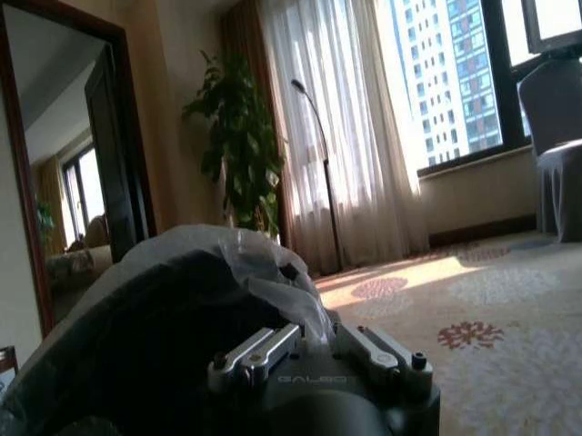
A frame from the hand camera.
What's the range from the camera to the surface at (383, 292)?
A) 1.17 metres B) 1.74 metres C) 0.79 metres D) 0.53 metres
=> B)
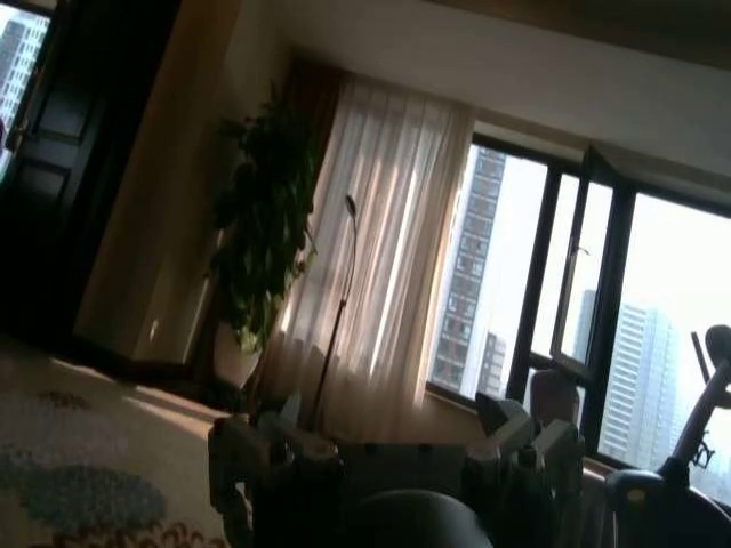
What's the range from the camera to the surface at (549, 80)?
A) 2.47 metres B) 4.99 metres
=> A)
